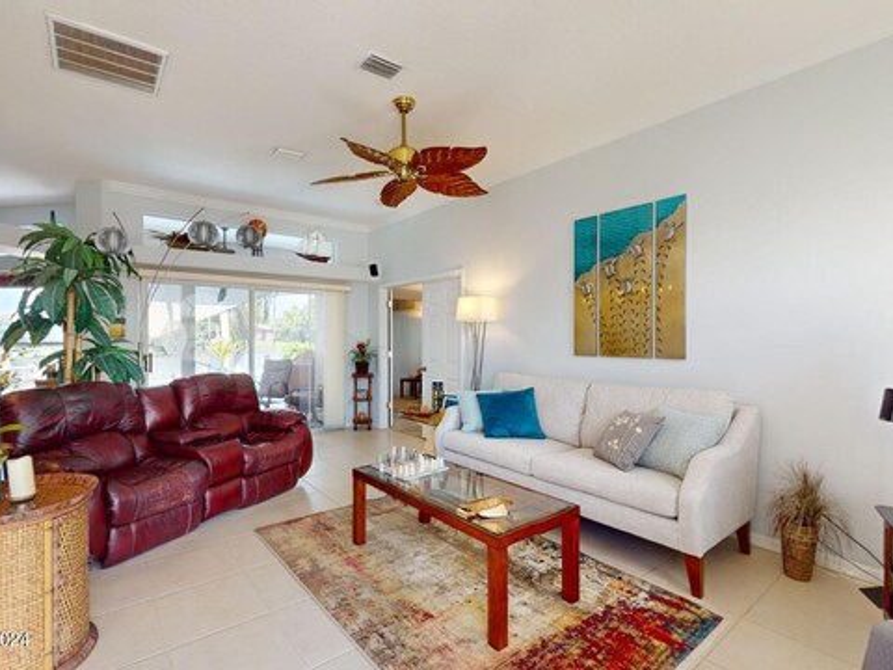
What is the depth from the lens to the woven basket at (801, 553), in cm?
239.1
